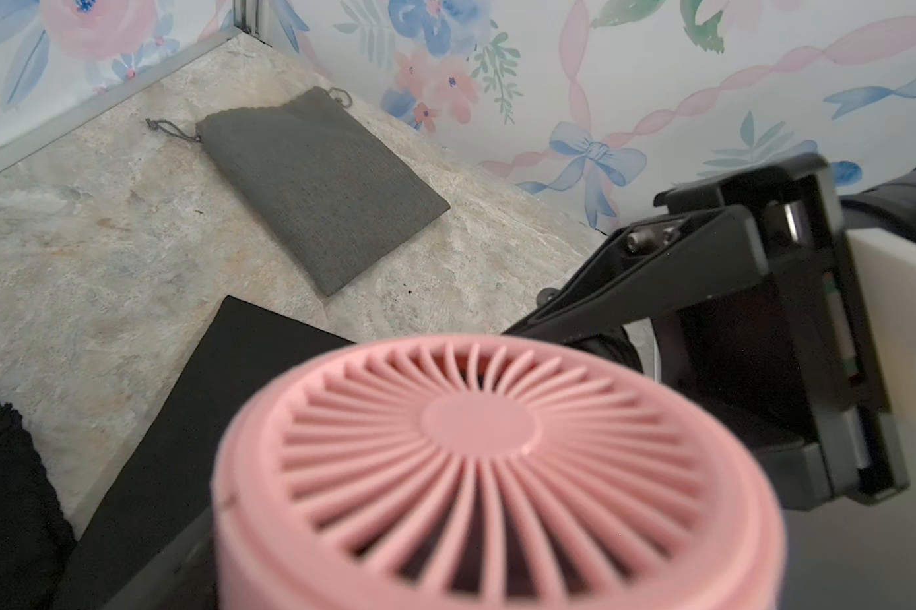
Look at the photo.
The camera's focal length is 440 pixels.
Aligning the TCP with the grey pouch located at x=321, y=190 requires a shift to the left.
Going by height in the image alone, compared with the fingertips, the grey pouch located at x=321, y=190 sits higher.
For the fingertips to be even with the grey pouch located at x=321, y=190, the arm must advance 42.4 centimetres.
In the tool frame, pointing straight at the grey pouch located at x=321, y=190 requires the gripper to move down.
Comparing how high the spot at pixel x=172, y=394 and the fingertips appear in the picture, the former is higher.
